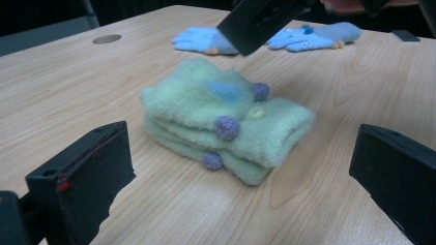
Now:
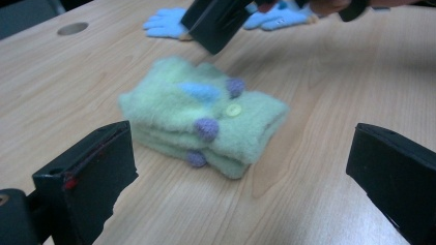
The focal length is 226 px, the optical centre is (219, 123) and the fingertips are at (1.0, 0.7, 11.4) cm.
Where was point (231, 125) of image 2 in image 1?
[253, 126]
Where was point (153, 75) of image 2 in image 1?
[178, 73]
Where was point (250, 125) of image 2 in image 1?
[273, 127]
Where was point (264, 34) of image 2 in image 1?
[289, 55]
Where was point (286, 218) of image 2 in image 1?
[307, 234]
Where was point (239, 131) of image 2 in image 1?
[262, 132]
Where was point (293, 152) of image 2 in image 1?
[317, 165]
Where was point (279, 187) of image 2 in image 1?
[300, 200]
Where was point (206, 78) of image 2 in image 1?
[231, 81]
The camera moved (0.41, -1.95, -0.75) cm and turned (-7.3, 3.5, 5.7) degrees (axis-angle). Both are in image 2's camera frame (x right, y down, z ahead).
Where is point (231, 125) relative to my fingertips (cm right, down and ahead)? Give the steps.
Same point in image 1: (253, 126)
Lens distortion: small
Without the rotation = (253, 126) rotated by (7.3, -3.5, -5.7) degrees = (238, 94)
Parallax in y = 94 - 125 = -31 px
Pixels from centre = 94 - 123 = -29 px
Depth = (focal length * move down - pixels from centre * move ahead) / parallax = (226 * (-1.95) - (-29) * (-0.75)) / (-31) = (-440.7 - 21.75) / (-31) = -462.45 / (-31) = 14.9 cm
Right of the camera = (x - centre x) * depth / focal length = (231 - 219) * 14.9 / 226 = 0.8 cm
Down from the camera = (y - centre y) * depth / focal length = (125 - 123) * 14.9 / 226 = 0.1 cm
Offset = (right, down, depth) - fingertips = (0.8, 0.1, 14.9) - (1.0, 0.7, 11.4) = (-0.2, -0.6, 3.5) cm
Is that point where the fingertips would close? no
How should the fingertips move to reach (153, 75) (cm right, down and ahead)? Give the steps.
Same point in image 1: (178, 73)
Lens distortion: small
Without the rotation = (178, 73) rotated by (7.3, -3.5, -5.7) degrees = (155, 46)
Parallax in y = 46 - 75 = -29 px
Pixels from centre = 46 - 123 = -77 px
Depth = (focal length * move down - pixels from centre * move ahead) / parallax = (226 * (-1.95) - (-77) * (-0.75)) / (-29) = (-440.7 - 57.75) / (-29) = -498.45 / (-29) = 17.2 cm
Right of the camera = (x - centre x) * depth / focal length = (153 - 219) * 17.2 / 226 = -5.0 cm
Down from the camera = (y - centre y) * depth / focal length = (75 - 123) * 17.2 / 226 = -3.7 cm
Offset = (right, down, depth) - fingertips = (-5.0, -3.7, 17.2) - (1.0, 0.7, 11.4) = (-6.0, -4.4, 5.8) cm
Is that point where the fingertips would close? no
